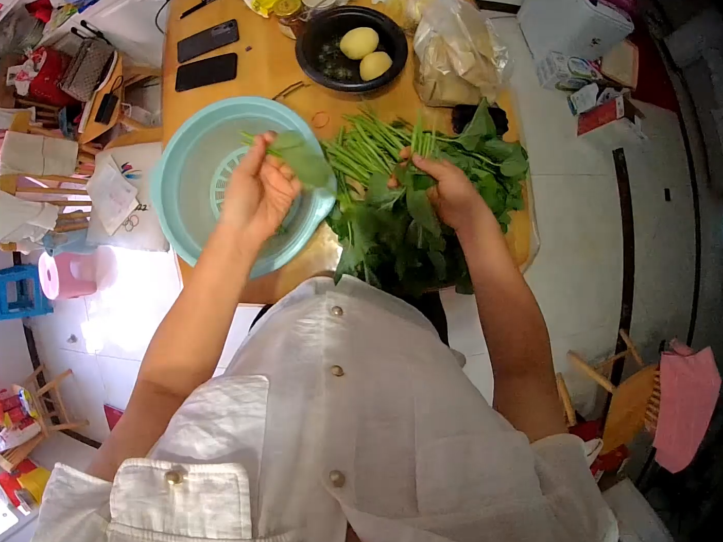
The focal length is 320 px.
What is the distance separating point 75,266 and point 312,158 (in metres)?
1.871

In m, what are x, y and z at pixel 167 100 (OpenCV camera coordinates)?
(-0.435, -0.399, 0.552)

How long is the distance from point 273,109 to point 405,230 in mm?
286

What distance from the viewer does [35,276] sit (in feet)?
4.175

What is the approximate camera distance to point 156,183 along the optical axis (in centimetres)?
47.0

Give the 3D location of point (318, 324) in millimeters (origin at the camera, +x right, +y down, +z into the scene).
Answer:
(-38, 48, 283)

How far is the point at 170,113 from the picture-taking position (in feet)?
1.817

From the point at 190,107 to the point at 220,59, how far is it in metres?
0.138

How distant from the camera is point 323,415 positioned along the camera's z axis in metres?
0.188

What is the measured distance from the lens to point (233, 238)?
0.300 metres

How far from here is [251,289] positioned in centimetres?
59.5

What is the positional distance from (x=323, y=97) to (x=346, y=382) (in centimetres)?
55.0

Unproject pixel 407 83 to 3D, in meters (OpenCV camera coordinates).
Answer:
(0.109, -0.374, 0.558)

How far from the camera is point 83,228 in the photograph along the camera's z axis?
843mm

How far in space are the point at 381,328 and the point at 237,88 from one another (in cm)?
58.2

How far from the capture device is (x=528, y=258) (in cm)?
60.5

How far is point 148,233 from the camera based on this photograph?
0.887 m

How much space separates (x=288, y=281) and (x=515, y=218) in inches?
18.65
